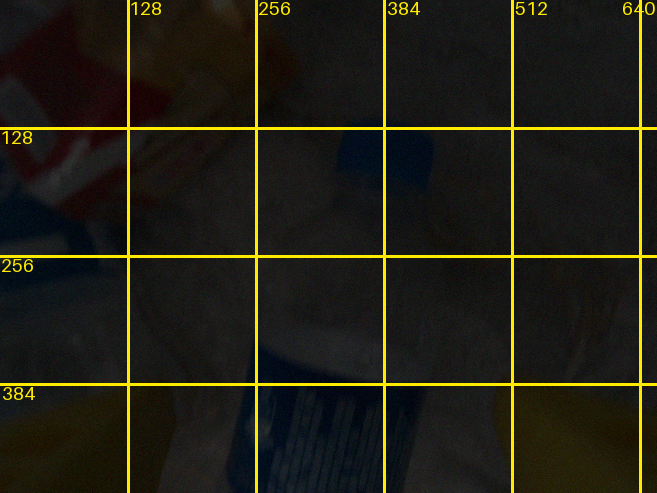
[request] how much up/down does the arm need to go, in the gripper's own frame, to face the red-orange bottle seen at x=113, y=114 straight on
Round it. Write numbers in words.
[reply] Six centimetres up
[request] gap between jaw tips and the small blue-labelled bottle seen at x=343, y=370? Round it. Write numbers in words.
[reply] One centimetre
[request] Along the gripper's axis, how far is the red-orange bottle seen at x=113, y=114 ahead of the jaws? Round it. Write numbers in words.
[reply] Five centimetres
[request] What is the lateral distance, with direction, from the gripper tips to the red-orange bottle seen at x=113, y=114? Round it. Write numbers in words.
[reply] Six centimetres left
